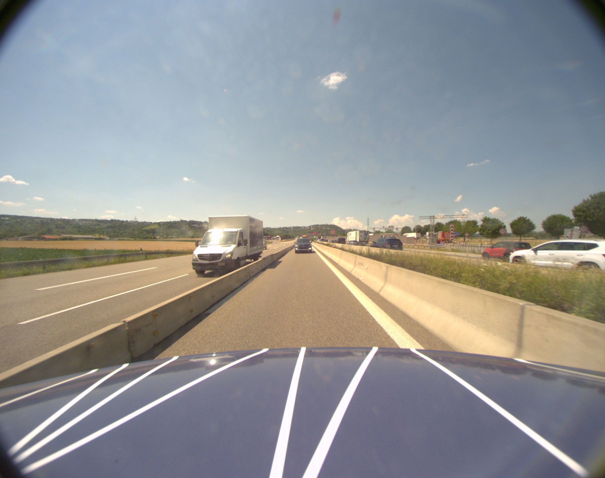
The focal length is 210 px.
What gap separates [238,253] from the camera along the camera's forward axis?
10469 millimetres

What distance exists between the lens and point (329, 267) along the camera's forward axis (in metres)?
12.3

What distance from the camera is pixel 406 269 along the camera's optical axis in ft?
20.4

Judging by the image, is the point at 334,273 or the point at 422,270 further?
the point at 334,273

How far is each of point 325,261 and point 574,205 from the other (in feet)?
194

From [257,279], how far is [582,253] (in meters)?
13.3

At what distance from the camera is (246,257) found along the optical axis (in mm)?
11794

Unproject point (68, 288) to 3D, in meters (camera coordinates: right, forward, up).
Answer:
(-9.21, 8.33, -1.86)

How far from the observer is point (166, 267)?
14345 mm

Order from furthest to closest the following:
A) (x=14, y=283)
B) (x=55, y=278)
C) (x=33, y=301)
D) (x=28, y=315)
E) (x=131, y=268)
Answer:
1. (x=131, y=268)
2. (x=55, y=278)
3. (x=14, y=283)
4. (x=33, y=301)
5. (x=28, y=315)

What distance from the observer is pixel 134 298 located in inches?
260

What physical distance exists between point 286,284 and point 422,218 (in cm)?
4574

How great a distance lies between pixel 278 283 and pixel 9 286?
11742mm

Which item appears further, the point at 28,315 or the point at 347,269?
the point at 347,269

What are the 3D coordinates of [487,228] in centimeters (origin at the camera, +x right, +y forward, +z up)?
(4811, 5571, 330)

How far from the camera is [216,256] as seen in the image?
9440 mm

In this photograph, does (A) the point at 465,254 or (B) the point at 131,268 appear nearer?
(B) the point at 131,268

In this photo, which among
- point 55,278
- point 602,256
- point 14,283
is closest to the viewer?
point 602,256

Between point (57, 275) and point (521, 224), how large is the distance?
379 feet

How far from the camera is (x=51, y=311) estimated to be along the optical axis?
18.3ft

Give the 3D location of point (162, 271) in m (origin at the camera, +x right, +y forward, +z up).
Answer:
(-8.40, 12.67, -1.79)

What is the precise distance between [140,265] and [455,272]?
1948 centimetres

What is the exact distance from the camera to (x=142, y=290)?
25.5ft
